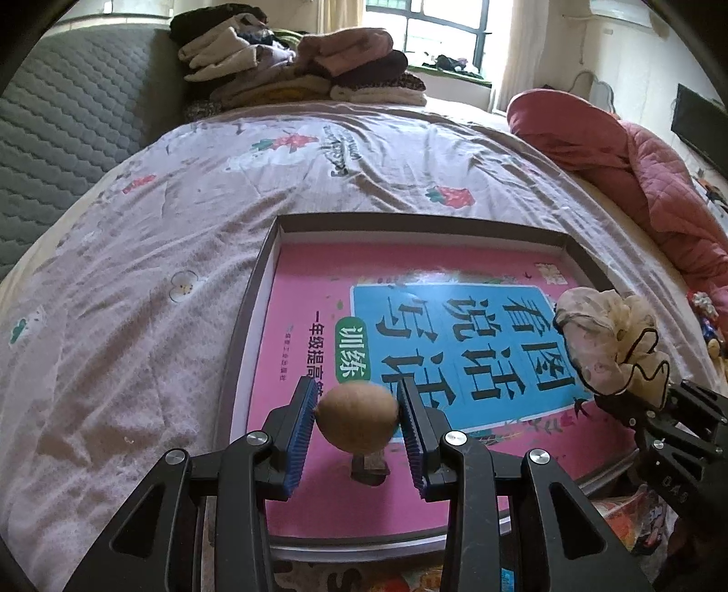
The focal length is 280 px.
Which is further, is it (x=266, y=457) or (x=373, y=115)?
(x=373, y=115)

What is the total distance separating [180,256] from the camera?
212 millimetres

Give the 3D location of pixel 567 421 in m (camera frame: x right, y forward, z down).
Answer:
(0.132, 0.132, 0.069)

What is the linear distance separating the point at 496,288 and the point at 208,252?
0.805ft

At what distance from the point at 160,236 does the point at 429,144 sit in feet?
1.509

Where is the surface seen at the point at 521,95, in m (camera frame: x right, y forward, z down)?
(0.486, 0.547, -0.649)

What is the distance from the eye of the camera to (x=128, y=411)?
122mm

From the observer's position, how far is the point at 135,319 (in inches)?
6.38

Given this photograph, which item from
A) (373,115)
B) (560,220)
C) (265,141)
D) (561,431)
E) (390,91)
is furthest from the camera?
(390,91)

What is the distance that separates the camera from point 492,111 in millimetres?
2041

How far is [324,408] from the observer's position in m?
0.103

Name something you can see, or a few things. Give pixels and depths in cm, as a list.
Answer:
- shallow box (419, 222): 23.2 cm
- pink book (319, 469): 11.9 cm
- walnut (357, 422): 9.6 cm

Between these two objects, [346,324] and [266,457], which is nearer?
[266,457]

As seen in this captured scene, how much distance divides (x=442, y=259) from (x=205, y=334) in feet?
0.635

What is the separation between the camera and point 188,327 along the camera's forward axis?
0.168m

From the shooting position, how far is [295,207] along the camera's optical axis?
27.4cm

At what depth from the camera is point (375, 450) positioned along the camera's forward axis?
103mm

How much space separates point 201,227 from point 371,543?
0.292 meters
